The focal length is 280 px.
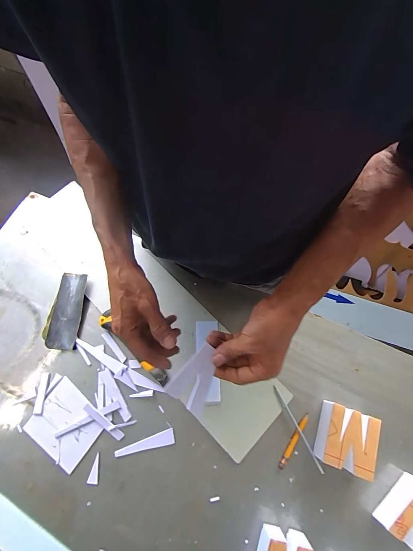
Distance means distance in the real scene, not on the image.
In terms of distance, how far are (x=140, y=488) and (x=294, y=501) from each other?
0.770ft

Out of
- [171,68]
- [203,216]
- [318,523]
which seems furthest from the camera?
[318,523]

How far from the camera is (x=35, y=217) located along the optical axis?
0.581m

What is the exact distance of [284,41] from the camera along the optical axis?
0.254 meters

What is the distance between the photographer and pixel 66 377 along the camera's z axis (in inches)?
18.54

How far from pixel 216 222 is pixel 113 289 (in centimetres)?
15.7

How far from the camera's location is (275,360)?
33.8 centimetres

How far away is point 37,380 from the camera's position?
468 millimetres

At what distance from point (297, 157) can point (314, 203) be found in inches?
2.09

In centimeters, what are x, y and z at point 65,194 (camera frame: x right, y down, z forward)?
(-30.2, -17.3, 59.0)

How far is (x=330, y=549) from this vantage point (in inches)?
15.69

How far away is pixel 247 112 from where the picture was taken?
29.5 centimetres

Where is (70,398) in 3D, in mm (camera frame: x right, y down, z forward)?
(-228, 206, 461)

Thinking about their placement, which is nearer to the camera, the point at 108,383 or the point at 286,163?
the point at 286,163

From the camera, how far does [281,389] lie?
45.8 cm

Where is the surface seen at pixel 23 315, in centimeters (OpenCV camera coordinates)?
(-33.9, 7.4, 51.0)

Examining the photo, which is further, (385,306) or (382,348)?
(385,306)

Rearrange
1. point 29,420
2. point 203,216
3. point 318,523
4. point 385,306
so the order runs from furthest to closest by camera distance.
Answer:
point 385,306 → point 29,420 → point 318,523 → point 203,216

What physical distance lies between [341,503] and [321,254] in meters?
0.377

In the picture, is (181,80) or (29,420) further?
(29,420)

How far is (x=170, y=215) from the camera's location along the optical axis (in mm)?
340

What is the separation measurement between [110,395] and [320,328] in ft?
1.247

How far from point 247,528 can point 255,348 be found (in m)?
0.296
